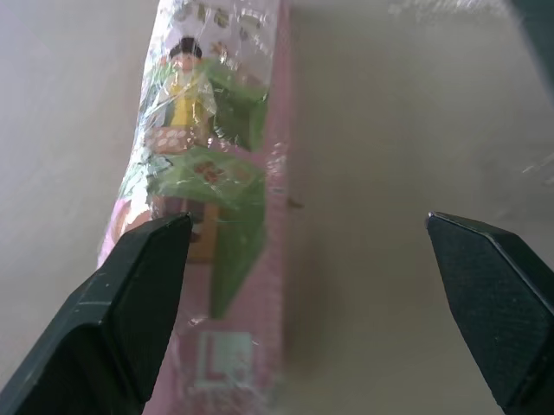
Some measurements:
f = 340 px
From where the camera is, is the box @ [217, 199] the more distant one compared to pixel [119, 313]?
yep
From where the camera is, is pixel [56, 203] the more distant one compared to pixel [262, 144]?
yep
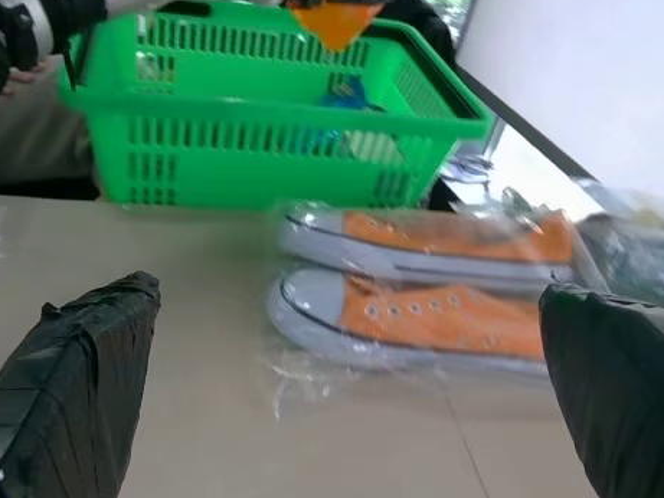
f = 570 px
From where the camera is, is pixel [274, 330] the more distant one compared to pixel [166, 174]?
nope
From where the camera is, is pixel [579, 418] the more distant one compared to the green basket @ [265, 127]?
nope
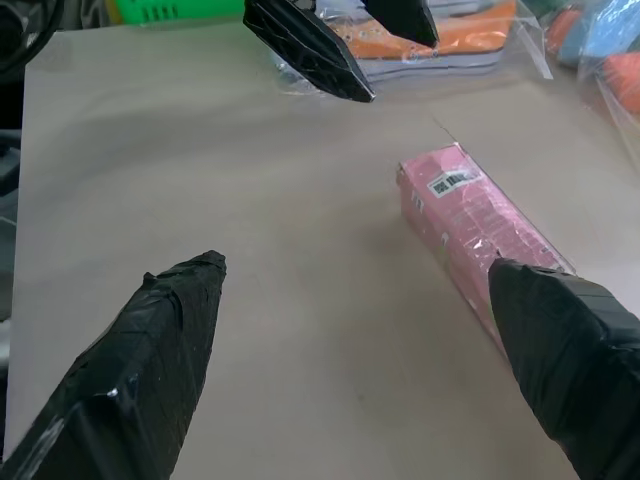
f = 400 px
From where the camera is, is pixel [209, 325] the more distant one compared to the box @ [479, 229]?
nope
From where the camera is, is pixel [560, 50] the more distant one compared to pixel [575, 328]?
yep
